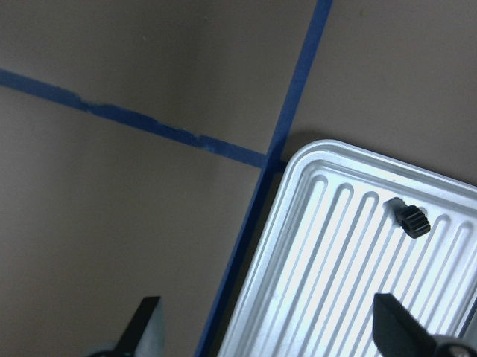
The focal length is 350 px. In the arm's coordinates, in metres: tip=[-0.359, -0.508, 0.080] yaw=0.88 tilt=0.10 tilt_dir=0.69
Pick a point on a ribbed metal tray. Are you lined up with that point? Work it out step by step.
Ribbed metal tray: at (333, 248)
Where the gripper would land: (244, 242)
Gap right in the image ≈ 0.065 m
Gap up in the image ≈ -0.008 m
Image right, in the arm's axes = (cos(yaw), sin(yaw)) = (cos(0.88), sin(0.88)) = (0.637, 0.771)
Image up, in the arm's axes = (-sin(yaw), cos(yaw)) = (-0.771, 0.637)
Move = gap right · image right + gap up · image up = 0.065 · (0.637, 0.771) + (-0.008) · (-0.771, 0.637) = (0.048, 0.045) m
New position = tip + move = (-0.359, -0.508) + (0.048, 0.045) = (-0.311, -0.463) m
Distance to move = √(0.048² + 0.045²) = 0.066 m
Lined up (within 0.02 m)? 0.066 ≥ 0.02, so no
